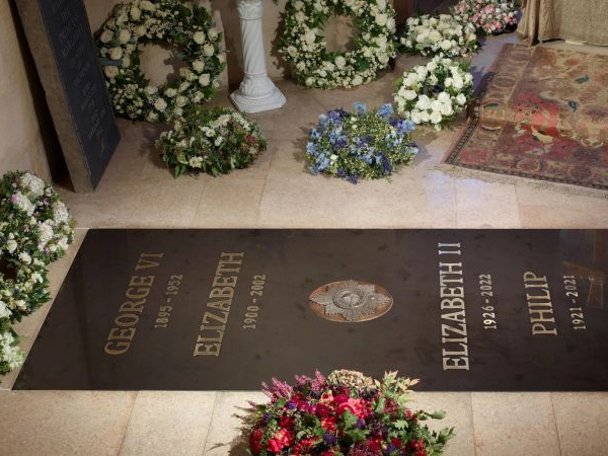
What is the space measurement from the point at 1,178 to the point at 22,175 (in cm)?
13

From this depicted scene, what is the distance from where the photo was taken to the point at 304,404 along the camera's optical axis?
160 inches

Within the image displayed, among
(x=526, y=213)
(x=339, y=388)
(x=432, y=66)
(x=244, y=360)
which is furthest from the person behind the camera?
(x=432, y=66)

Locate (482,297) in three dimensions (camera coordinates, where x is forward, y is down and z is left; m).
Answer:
(5.38, 0.40, -1.03)

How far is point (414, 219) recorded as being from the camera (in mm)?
6157

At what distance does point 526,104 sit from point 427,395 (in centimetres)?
332

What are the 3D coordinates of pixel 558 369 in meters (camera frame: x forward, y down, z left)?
(4.82, 0.73, -1.32)

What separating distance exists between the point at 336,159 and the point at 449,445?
276cm

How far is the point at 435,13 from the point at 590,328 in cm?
493

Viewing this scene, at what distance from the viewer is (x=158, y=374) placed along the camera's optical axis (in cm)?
497

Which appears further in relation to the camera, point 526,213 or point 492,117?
point 492,117

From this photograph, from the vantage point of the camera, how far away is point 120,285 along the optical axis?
5.70m

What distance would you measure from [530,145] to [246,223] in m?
2.28

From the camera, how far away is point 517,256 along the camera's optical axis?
571cm

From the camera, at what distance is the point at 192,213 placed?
6389mm

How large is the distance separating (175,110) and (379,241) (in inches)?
95.7

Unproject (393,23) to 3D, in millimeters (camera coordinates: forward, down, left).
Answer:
(8025, -1742, -765)

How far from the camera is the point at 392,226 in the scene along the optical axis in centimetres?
609

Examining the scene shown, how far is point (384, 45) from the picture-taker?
26.4 ft

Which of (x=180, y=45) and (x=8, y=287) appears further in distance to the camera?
(x=180, y=45)

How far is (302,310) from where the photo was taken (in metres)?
5.36

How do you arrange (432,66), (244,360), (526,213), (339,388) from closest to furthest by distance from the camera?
(339,388)
(244,360)
(526,213)
(432,66)
